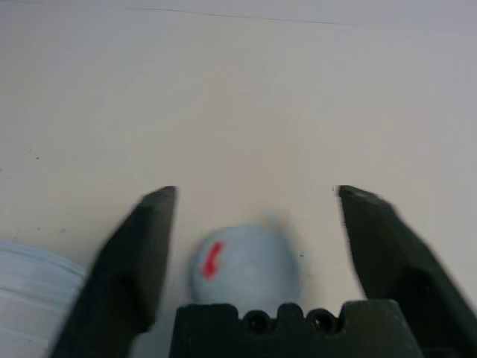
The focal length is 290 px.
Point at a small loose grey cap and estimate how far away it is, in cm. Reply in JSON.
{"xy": [246, 264], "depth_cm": 15.1}
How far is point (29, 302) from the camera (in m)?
0.145
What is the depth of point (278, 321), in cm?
6.1
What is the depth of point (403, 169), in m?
0.193
